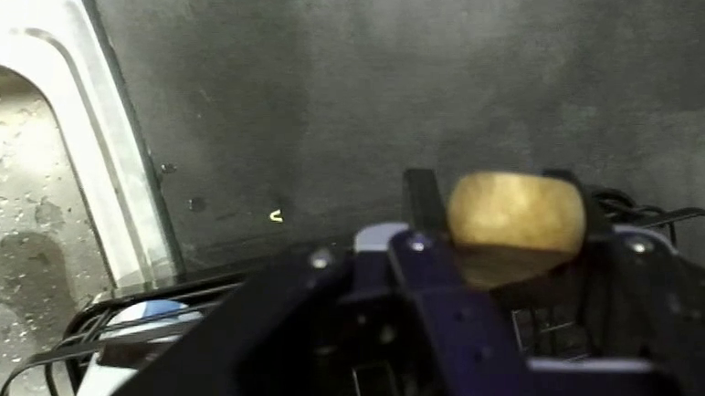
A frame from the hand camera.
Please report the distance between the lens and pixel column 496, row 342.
approx. 0.093 m
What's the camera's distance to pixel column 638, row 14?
approx. 0.454 m
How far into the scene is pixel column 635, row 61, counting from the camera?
approx. 0.464 m
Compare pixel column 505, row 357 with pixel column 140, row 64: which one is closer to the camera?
pixel column 505, row 357
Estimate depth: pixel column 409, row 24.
approx. 0.434 m
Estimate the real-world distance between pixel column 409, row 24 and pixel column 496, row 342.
approx. 0.368 m
